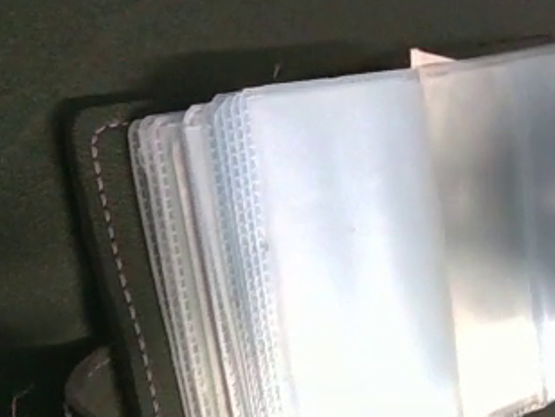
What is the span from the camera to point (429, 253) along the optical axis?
161 mm

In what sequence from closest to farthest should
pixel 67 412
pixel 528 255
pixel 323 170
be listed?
1. pixel 67 412
2. pixel 323 170
3. pixel 528 255

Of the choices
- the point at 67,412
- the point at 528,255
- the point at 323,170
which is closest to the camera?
the point at 67,412

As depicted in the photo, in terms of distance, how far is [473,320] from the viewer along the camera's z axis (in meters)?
0.18

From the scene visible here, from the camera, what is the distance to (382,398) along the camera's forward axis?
0.496 ft

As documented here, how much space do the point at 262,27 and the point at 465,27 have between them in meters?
0.07

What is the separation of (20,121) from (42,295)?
3.0cm

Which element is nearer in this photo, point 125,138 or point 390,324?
point 125,138

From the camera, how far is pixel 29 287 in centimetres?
11.9

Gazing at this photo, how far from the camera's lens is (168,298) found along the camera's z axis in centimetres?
13.1

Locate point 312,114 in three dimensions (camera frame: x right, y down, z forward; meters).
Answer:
(0.006, -0.018, 0.136)

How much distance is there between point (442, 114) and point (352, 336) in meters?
0.06

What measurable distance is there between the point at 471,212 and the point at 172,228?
8.6cm

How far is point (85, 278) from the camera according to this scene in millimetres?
125

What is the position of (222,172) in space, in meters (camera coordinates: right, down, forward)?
(-0.010, -0.006, 0.128)

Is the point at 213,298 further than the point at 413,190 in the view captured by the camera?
No

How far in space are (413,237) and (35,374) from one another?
0.275 ft

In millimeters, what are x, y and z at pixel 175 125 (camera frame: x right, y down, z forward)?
(-18, -15, 126)

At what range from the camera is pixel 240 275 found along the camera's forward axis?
131 millimetres

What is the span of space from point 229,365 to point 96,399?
1.00 inches

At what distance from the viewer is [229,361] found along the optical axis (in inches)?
5.22

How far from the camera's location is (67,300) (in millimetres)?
123

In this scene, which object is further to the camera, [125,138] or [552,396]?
[552,396]
